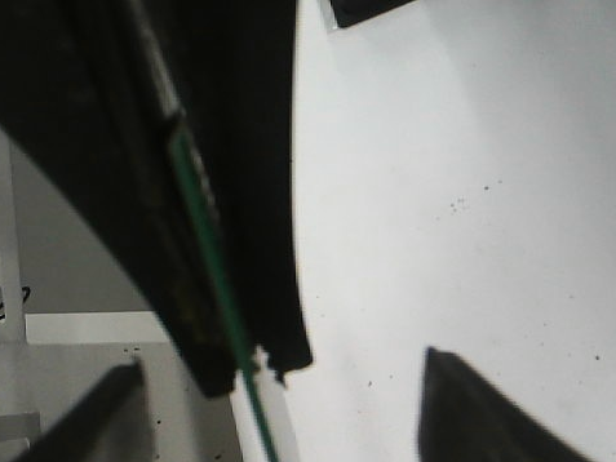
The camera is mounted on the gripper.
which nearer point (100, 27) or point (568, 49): point (100, 27)
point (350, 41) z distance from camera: 34.0 cm
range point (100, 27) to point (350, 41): 28.6 cm
